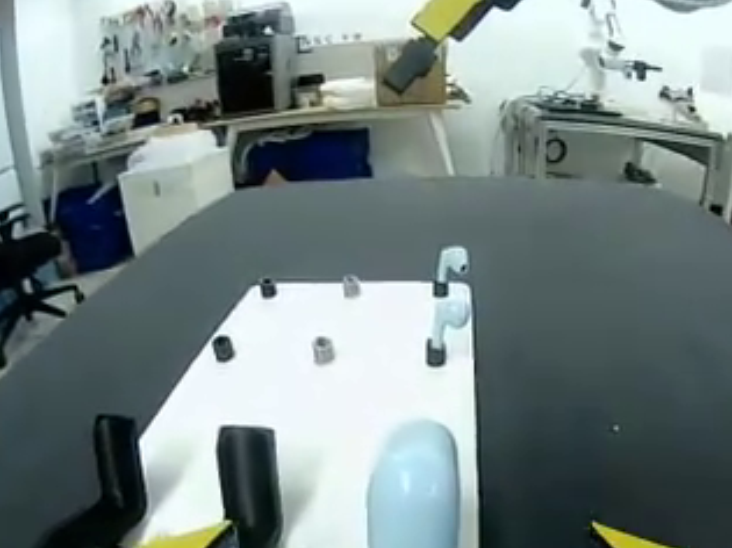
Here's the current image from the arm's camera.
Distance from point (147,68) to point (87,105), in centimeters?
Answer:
54.3
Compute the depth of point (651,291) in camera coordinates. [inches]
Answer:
12.9
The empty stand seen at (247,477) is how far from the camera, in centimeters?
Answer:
14.9
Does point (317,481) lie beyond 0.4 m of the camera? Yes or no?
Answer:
No
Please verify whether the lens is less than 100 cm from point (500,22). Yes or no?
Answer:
No
